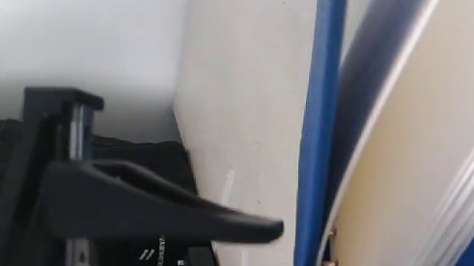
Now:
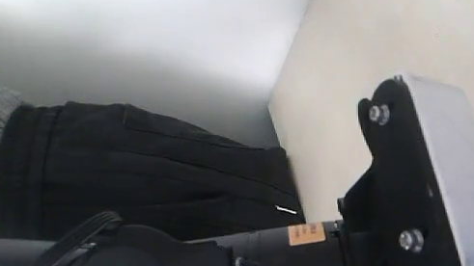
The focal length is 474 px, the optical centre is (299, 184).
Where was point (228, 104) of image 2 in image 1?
[135, 113]
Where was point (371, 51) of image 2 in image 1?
[228, 30]
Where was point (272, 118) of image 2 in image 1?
[175, 116]
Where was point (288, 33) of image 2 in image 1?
[178, 34]
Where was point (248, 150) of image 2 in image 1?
[136, 146]
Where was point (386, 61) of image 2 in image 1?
[237, 34]
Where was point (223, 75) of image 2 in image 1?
[122, 84]
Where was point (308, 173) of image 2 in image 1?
[200, 160]
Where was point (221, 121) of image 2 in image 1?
[132, 131]
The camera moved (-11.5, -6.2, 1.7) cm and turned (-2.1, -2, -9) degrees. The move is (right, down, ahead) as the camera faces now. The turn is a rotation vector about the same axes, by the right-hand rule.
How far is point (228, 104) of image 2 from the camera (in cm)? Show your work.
In image 1: (135, 113)
Lens distortion: small
With the camera's turn undone = (135, 113) rotated by (2.1, 2, 9) degrees = (167, 73)
Shift in x = 167 - 228 = -61 px
Pixels from centre = 167 - 299 = -132 px
Depth = (focal length * move right - pixels from centre * move ahead) / shift = (474 * (-11.5) - (-132) * 1.7) / (-61) = (-5451 - (-224.4)) / (-61) = -5226.6 / (-61) = 85.7 cm
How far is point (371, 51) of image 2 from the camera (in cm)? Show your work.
In image 1: (228, 30)
Lens distortion: small
With the camera's turn undone = (228, 30) rotated by (2.1, 2, 9) degrees = (270, 3)
Shift in x = 270 - 371 = -101 px
Pixels from centre = 270 - 299 = -29 px
Depth = (focal length * move right - pixels from centre * move ahead) / shift = (474 * (-11.5) - (-29) * 1.7) / (-101) = (-5451 - (-49.3)) / (-101) = -5401.7 / (-101) = 53.5 cm
